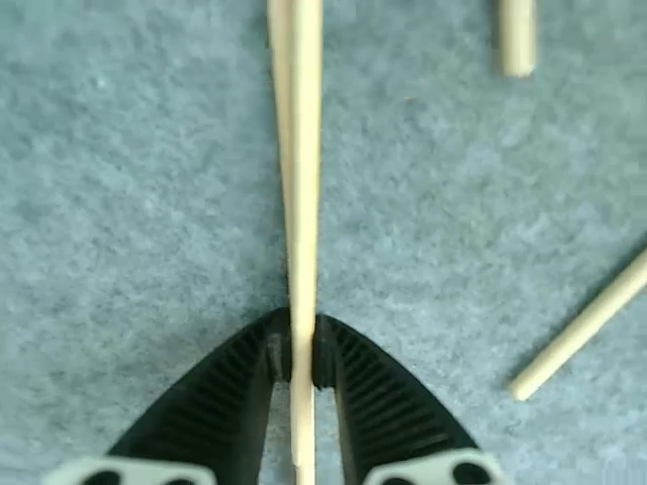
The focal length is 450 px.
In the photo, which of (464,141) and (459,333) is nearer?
(464,141)

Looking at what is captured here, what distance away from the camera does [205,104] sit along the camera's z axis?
10.4 centimetres

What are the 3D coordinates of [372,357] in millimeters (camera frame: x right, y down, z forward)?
(9, 27, 106)

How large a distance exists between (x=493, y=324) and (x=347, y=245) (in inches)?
2.07

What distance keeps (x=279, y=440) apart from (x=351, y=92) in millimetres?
110

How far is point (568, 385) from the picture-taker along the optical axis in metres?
0.149

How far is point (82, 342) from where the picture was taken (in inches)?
5.11

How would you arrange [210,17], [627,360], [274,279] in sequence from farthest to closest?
[627,360], [274,279], [210,17]

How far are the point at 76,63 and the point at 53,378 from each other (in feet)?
0.297

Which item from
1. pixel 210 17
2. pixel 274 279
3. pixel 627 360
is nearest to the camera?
pixel 210 17

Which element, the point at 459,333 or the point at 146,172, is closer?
the point at 146,172

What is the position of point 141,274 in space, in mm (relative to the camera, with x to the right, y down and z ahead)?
(-51, 8, 122)

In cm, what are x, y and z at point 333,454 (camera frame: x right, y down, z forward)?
(0.0, 7.1, 15.4)

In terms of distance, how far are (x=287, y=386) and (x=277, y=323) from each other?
1.03 inches

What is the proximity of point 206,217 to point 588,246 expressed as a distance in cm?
10.4

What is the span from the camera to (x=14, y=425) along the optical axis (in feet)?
0.462

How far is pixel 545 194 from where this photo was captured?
0.119 m

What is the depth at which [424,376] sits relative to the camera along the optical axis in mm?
144

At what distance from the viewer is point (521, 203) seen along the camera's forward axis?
12.0 centimetres

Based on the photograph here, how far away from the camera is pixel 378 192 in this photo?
0.116 meters

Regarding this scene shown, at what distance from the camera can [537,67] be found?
0.344ft

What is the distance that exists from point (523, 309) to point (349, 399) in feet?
0.220
